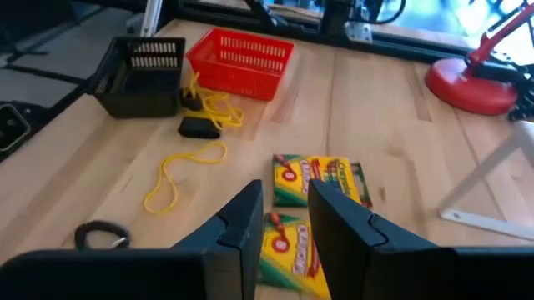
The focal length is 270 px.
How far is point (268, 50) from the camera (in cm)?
47.2
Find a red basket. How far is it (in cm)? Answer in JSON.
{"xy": [238, 59], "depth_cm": 48.9}
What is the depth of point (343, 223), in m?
0.073
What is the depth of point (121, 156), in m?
0.333
